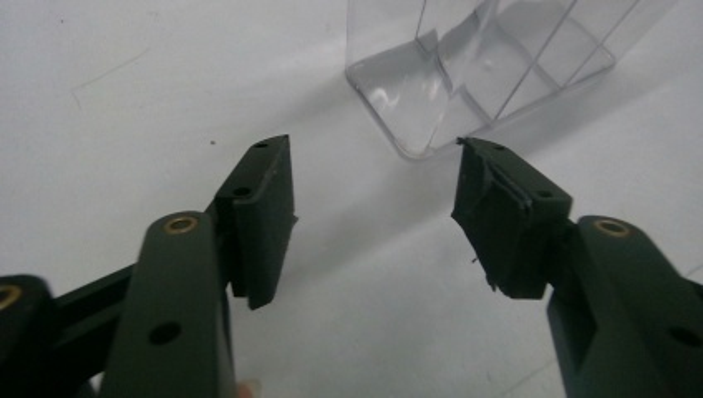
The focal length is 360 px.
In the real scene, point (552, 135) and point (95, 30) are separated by 8.4 inches, point to point.
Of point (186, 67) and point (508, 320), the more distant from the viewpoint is point (186, 67).
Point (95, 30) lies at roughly 6.6 inches from the camera.
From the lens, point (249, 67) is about 6.4 inches away.
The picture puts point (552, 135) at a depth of 6.1 inches.
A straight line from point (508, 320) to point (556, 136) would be 3.3 inches long.
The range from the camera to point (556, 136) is 6.1 inches.
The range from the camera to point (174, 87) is 6.1 inches.
